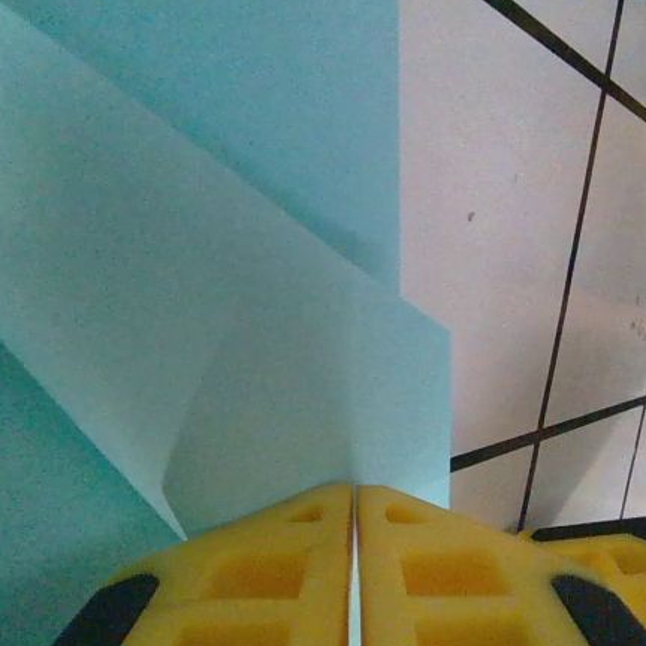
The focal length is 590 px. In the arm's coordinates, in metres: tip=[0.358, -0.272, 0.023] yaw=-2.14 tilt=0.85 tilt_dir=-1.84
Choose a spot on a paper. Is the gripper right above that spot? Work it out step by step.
Paper: at (235, 367)
Spot straight below the gripper: (302, 485)
Gap right in the picture ≈ -0.012 m
Gap up in the picture ≈ 0.024 m
Picture right, in the arm's axes = (cos(yaw), sin(yaw)) = (cos(-2.14), sin(-2.14)) = (-0.539, -0.842)
Picture up, in the arm's axes = (-sin(yaw), cos(yaw)) = (0.842, -0.539)
Move = gap right * picture right + gap up * picture up = -0.012 * (-0.539, -0.842) + 0.024 * (0.842, -0.539) = (0.027, -0.003) m
Target = tip + move = (0.358, -0.272) + (0.027, -0.003) = (0.385, -0.275) m
Length of the move = sqrt(0.027^2 + (-0.003)^2) = 0.027 m
Lined up (within 0.02 m)? 0.027 >= 0.02, so no
